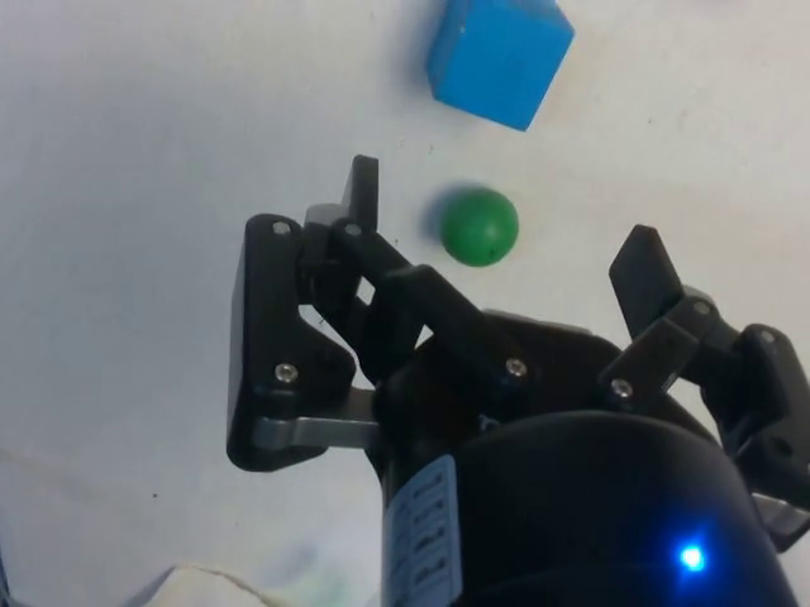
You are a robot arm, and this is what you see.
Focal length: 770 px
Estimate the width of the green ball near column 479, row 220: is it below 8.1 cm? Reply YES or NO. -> YES
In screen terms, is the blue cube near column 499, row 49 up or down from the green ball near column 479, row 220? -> Up
